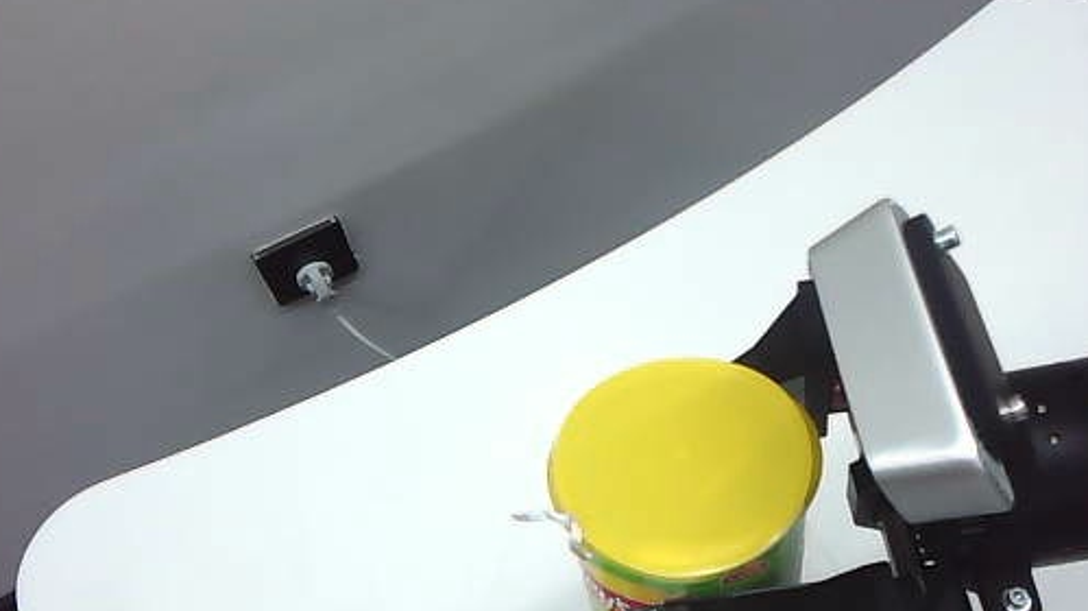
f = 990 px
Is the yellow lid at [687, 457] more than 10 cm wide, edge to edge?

no

